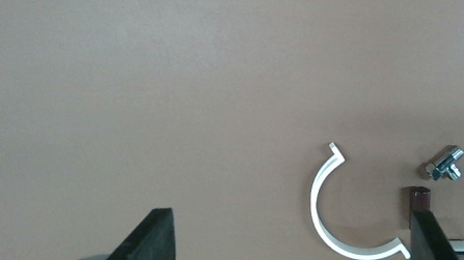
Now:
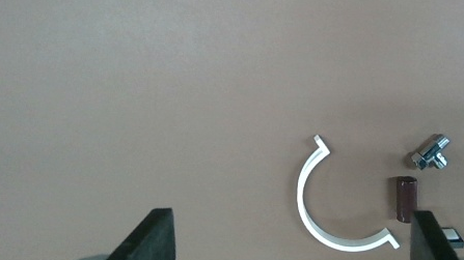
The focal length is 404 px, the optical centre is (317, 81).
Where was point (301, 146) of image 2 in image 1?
[316, 153]
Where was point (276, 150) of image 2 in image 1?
[291, 156]
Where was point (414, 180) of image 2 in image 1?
[428, 191]
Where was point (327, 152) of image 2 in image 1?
[342, 160]
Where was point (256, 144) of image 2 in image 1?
[272, 150]
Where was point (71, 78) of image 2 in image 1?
[92, 78]
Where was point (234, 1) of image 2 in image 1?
[254, 8]
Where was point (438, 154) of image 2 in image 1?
[452, 166]
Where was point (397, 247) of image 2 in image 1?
[408, 257]
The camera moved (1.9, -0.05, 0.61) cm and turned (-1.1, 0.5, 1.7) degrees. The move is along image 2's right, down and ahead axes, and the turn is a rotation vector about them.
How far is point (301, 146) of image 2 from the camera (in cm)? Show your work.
In image 1: (316, 153)
Lens distortion: small
Corrected for the turn = (316, 153) rotated by (1.1, -0.5, -1.7) degrees = (314, 145)
Disparity in x = 314 - 301 = 13 px
Pixels from centre = 314 - 317 = -3 px
Depth = (focal length * move right - pixels from centre * move ahead) / disparity = (404 * 1.9 - (-3) * 0.61) / 13 = (767.6 - (-1.83)) / 13 = 769.43 / 13 = 59.2 cm
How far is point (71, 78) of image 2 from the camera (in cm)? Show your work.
In image 1: (92, 78)
Lens distortion: small
Corrected for the turn = (92, 78) rotated by (1.1, -0.5, -1.7) degrees = (87, 77)
Disparity in x = 87 - 71 = 16 px
Pixels from centre = 87 - 317 = -230 px
Depth = (focal length * move right - pixels from centre * move ahead) / disparity = (404 * 1.9 - (-230) * 0.61) / 16 = (767.6 - (-140.3)) / 16 = 907.9 / 16 = 56.7 cm
